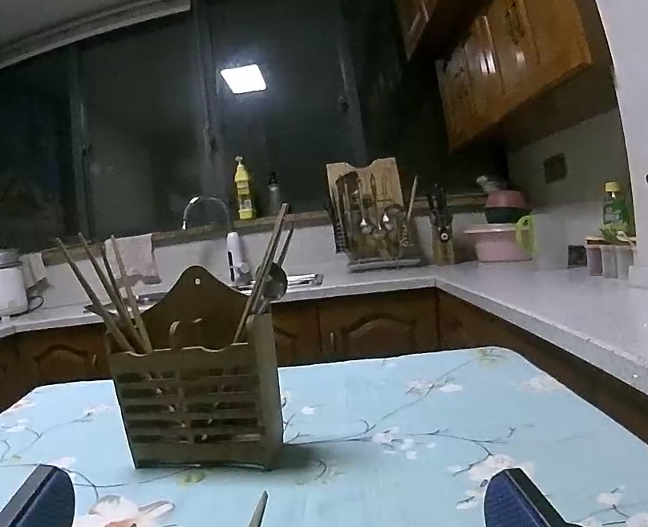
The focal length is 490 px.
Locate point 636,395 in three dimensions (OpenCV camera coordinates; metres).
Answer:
(0.324, 0.122, 0.420)

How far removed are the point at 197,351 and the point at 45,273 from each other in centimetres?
198.3

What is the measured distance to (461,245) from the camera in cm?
190.0

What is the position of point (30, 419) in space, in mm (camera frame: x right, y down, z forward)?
(-410, 210, 576)

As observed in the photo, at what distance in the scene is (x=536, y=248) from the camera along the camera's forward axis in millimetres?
1315

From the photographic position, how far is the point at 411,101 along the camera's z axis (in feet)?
7.031

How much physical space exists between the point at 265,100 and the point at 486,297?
1580mm

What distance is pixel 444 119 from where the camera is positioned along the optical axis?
213.9cm

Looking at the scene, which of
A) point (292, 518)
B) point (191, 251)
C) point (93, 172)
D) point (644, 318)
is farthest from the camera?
point (93, 172)

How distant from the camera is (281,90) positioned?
7.126 ft

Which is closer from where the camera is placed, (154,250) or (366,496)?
(366,496)

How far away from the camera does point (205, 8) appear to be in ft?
7.120

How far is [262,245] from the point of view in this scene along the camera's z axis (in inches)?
78.93

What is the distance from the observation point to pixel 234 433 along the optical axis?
0.417 metres

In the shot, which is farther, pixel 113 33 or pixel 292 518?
pixel 113 33

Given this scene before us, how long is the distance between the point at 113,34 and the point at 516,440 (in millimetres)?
2552

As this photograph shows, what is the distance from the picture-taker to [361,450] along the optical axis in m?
0.434

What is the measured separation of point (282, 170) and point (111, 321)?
5.829 ft

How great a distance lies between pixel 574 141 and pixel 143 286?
178.8 centimetres

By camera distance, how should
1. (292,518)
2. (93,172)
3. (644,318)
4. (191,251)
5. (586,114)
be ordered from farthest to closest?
(93,172) → (191,251) → (586,114) → (644,318) → (292,518)

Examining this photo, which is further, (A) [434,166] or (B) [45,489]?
(A) [434,166]

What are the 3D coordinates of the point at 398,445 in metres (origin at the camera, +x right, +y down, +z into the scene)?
(0.072, 0.167, 0.434)

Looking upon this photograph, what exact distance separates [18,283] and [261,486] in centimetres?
191.3
